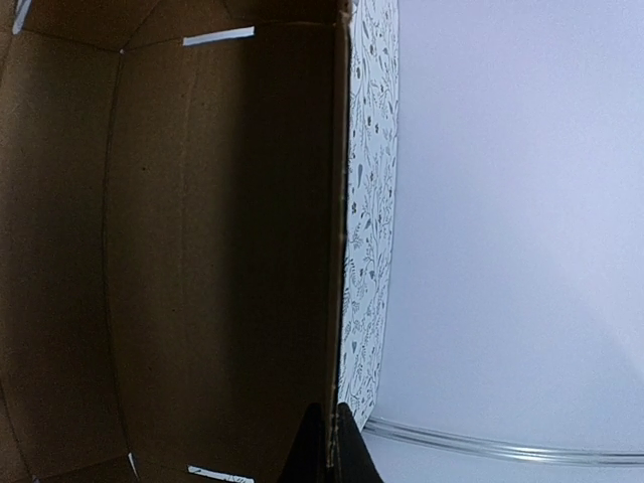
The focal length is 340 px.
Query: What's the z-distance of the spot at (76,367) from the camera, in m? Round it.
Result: Its depth is about 0.16 m.
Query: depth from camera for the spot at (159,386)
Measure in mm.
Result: Around 175 mm.
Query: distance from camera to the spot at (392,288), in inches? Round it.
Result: I'd estimate 27 in.
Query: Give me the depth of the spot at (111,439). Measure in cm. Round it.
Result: Roughly 17 cm.
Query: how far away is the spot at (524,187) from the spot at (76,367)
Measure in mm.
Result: approx 658 mm
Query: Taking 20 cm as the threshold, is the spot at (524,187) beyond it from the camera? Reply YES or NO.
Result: YES
